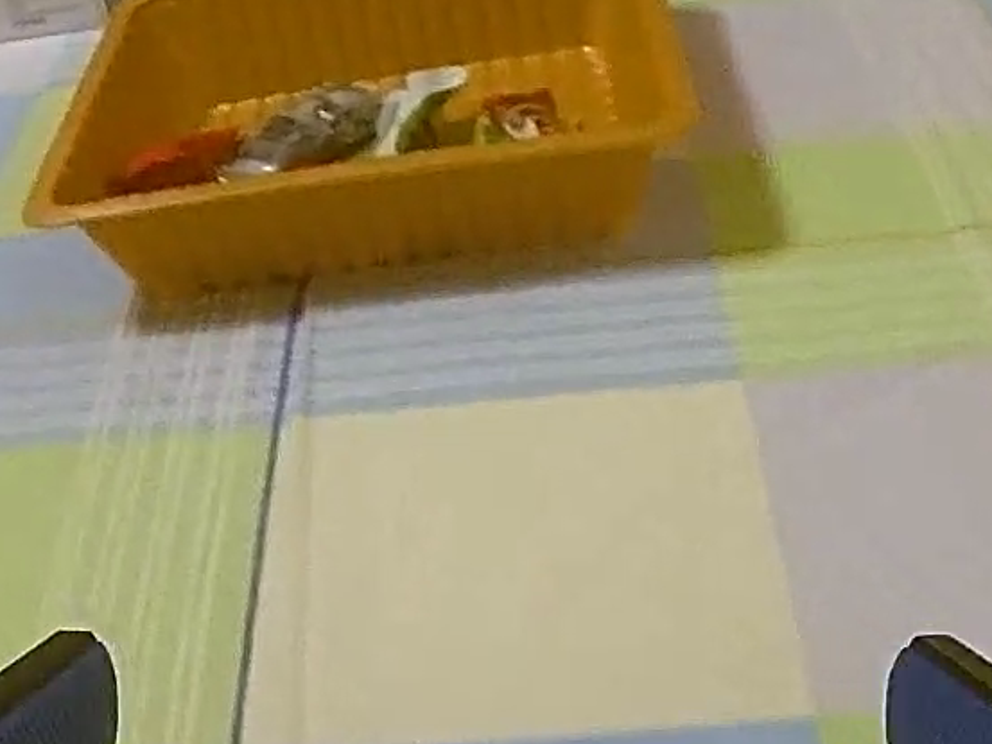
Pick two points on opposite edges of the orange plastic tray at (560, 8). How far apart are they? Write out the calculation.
True size ≈ 27.4 cm
Edges: (44, 161), (684, 60)
Apparent size = √((684 - 44)² + (161 - 60)²) = 648 px
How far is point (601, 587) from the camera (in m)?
0.423
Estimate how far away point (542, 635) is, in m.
0.413
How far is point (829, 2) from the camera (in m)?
0.686
